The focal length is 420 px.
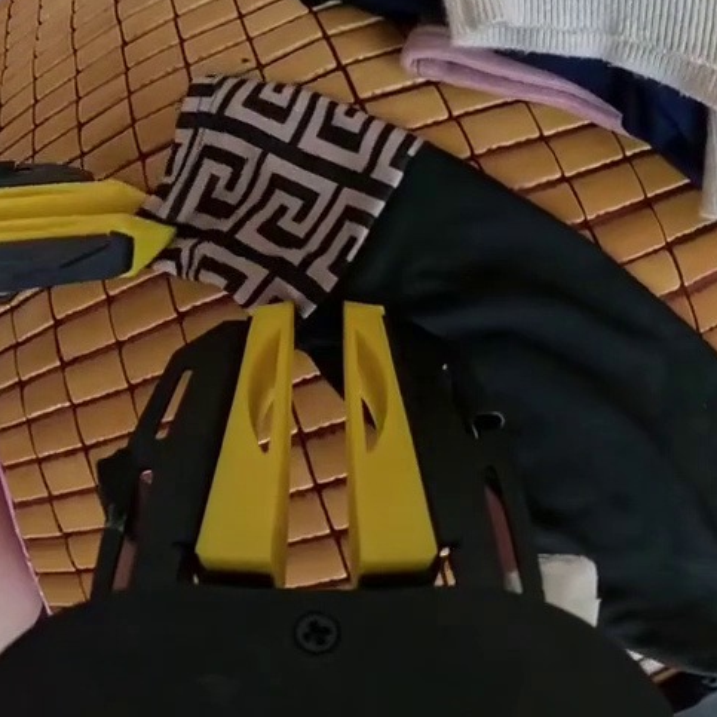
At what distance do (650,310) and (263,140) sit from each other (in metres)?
0.22

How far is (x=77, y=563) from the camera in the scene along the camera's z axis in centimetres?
22.1

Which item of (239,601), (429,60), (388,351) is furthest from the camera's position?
(429,60)

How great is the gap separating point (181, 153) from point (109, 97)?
0.319ft

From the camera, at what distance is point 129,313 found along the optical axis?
0.700 feet

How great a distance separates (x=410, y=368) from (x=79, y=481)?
23.1 centimetres

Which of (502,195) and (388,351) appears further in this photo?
(502,195)

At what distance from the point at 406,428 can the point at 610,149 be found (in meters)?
0.21

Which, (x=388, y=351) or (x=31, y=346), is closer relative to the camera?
(x=388, y=351)

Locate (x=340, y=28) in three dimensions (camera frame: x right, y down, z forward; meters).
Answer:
(-0.006, -0.195, 0.200)

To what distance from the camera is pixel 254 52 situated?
0.21 m

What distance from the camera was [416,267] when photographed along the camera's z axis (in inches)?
7.65

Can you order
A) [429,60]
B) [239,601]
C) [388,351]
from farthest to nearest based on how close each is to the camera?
[429,60] → [388,351] → [239,601]

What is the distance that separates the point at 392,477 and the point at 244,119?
0.20 m

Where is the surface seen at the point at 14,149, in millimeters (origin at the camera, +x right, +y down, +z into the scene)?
(-264, -155, 223)

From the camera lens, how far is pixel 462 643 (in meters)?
0.05

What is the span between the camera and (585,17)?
117 mm

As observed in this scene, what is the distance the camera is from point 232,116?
19.5 centimetres

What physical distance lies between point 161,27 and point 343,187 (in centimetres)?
19.6

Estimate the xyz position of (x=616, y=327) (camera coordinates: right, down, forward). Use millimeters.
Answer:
(129, -12, 188)

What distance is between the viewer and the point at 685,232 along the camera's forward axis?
19.0cm

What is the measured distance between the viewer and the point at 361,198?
0.19m

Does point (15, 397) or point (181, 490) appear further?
point (15, 397)
